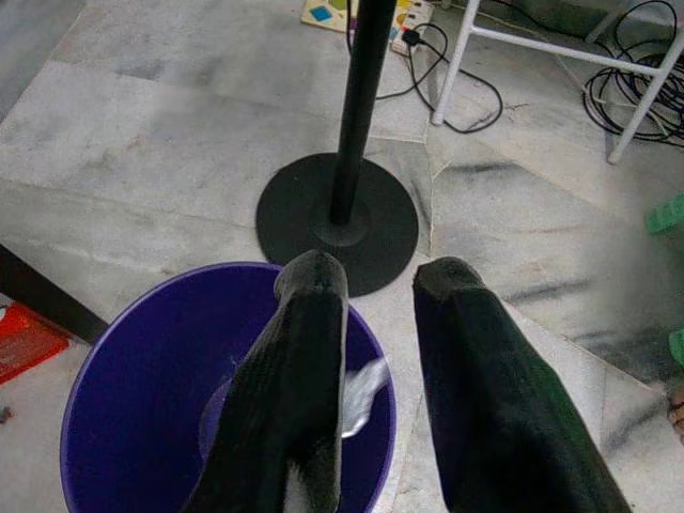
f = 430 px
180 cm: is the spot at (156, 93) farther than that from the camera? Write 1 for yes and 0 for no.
0
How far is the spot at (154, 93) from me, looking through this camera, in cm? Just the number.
86
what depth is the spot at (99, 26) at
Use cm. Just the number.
92
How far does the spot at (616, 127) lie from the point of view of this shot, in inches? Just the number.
38
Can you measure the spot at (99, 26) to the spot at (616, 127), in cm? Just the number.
116
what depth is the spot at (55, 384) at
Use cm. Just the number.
63
